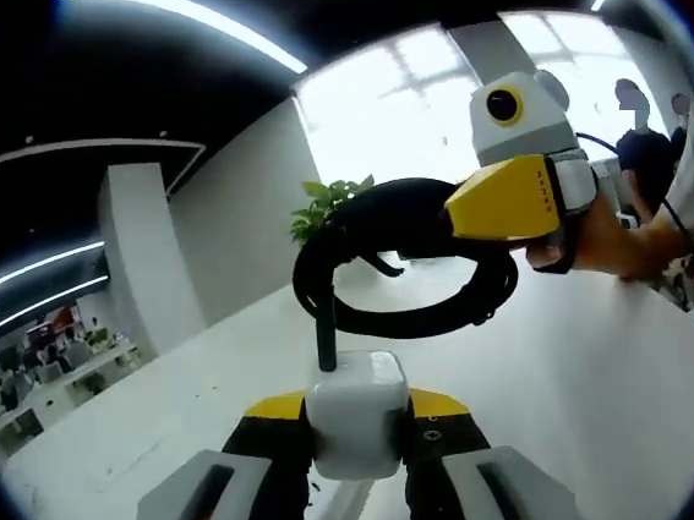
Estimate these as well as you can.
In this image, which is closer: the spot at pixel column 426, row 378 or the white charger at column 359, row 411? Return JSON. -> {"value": "white charger at column 359, row 411"}
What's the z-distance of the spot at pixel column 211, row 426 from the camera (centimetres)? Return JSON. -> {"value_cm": 22.2}
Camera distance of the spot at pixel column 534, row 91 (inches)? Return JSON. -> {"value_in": 4.1}
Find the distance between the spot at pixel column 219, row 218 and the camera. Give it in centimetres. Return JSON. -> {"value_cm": 282.4}
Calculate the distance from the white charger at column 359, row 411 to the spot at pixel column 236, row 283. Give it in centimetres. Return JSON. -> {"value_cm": 314.1}
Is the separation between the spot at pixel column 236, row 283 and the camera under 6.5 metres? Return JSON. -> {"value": true}
